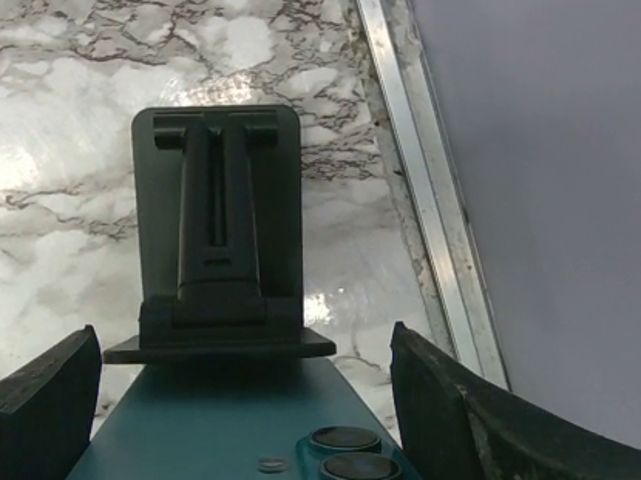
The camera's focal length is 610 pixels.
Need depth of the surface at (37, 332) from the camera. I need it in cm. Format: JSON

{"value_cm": 26.1}

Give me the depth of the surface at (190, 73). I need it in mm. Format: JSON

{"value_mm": 254}

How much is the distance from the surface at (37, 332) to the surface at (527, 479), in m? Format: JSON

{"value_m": 0.243}

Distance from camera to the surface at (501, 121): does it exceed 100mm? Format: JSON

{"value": true}

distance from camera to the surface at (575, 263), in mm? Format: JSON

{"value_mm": 230}

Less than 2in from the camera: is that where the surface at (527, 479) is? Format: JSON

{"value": false}

